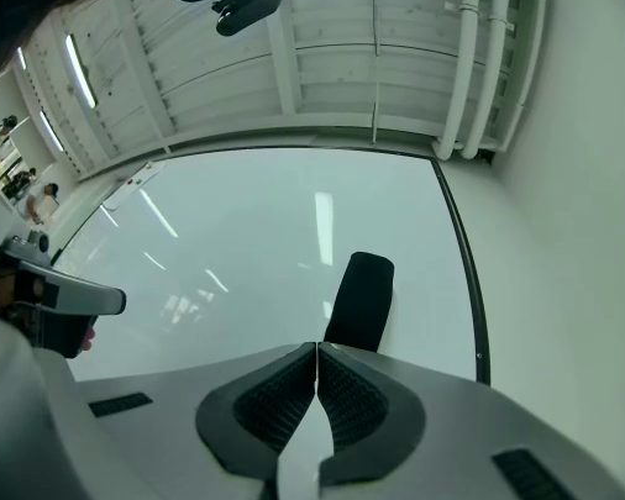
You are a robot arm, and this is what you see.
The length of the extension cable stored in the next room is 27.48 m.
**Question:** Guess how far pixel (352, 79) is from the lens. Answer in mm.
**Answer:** 1118 millimeters

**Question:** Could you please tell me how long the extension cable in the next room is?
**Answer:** The extension cable in the next room is 27.48 m long.

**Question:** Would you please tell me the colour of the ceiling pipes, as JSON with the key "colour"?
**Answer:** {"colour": "white"}

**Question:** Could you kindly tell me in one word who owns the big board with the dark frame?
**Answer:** Unknown

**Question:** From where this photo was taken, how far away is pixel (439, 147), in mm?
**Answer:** 1050 millimeters

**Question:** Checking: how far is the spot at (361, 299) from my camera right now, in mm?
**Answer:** 178 millimeters

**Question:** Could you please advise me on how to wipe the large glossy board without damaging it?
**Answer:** Wipe it gently with a soft, clean cloth and avoid anything abrasive that could scratch the surface.

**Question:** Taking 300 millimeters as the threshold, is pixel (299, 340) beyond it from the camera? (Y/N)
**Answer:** N

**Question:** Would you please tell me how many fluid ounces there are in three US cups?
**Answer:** There are 24 US fluid ounces in three US cups.

